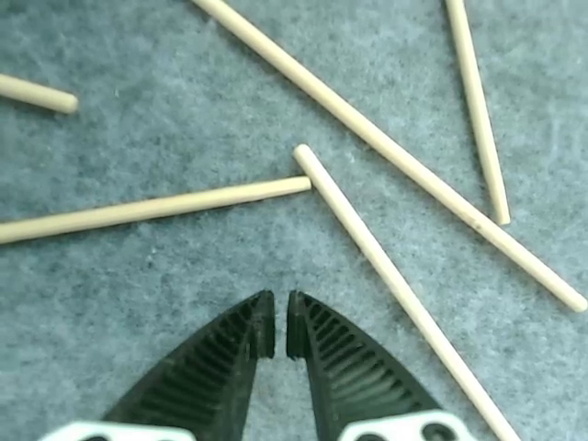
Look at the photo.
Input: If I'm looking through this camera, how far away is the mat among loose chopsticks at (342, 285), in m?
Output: Maybe 0.137 meters.
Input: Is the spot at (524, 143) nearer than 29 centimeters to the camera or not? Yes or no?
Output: Yes.
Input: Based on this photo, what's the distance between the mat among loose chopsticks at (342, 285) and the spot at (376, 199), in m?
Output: 0.031 meters
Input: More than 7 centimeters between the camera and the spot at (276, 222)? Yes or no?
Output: Yes.
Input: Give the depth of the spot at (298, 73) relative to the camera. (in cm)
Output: Close to 13.2 centimeters.
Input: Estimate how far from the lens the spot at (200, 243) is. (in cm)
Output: It's roughly 13.0 centimeters from the lens.
